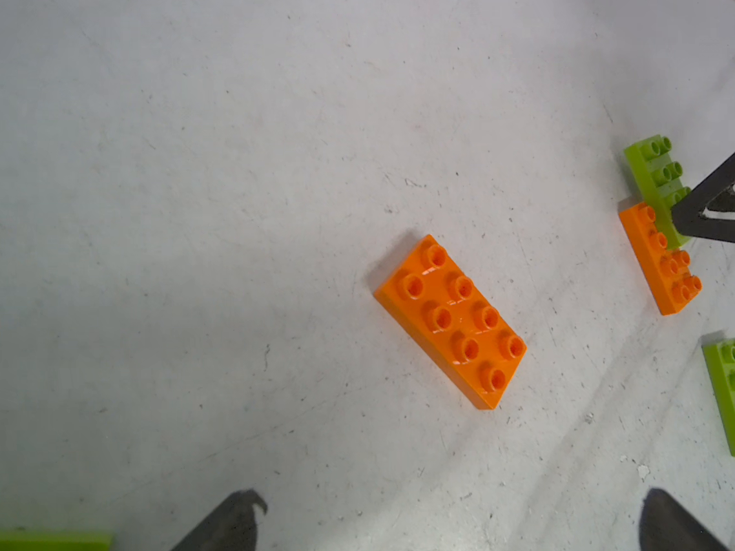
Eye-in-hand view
The Euclidean distance from the gripper fingertips to the green brick at 657,174 is 23.5 centimeters.
Measured against the claw, the lime-green lego brick at 734,382 lies right.
The gripper's remaining advance to be level with the lime-green lego brick at 734,382 is 14.0 centimeters.
